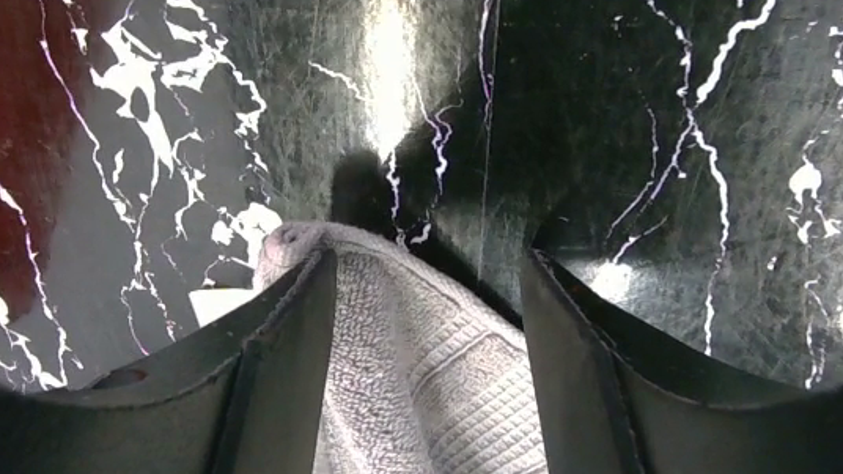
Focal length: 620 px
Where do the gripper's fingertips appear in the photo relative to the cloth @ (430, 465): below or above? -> above
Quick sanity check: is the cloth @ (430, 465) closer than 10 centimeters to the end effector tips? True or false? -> true
